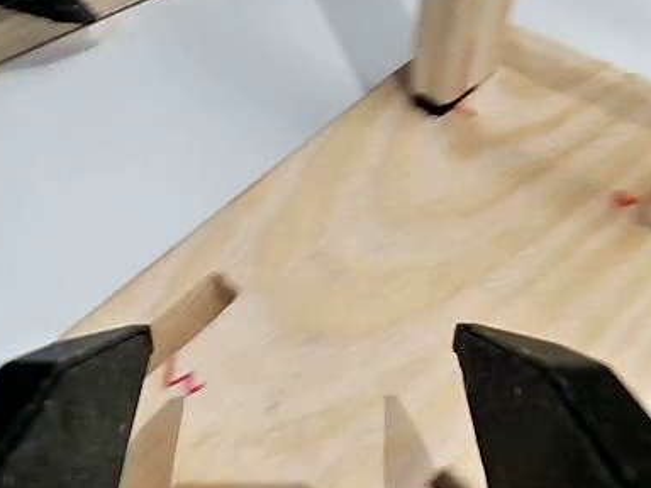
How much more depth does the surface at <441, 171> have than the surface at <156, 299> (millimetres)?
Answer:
~32 mm.
